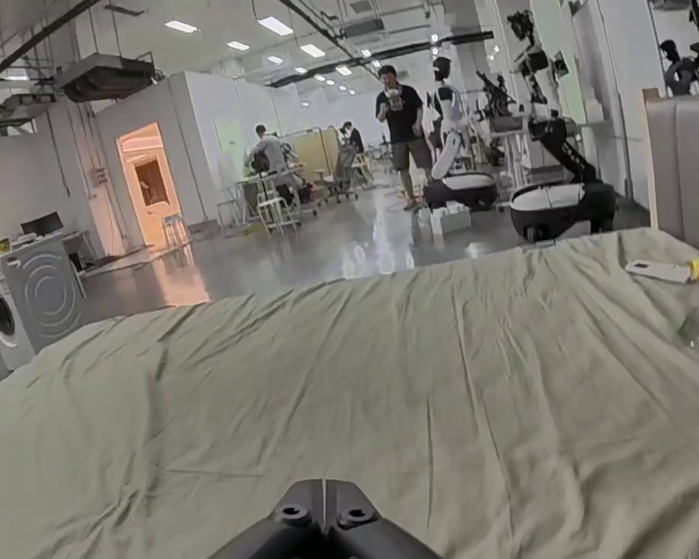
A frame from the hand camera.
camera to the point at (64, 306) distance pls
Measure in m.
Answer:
2.55
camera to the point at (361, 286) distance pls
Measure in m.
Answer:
1.10
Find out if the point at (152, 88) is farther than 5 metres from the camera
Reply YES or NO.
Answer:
YES
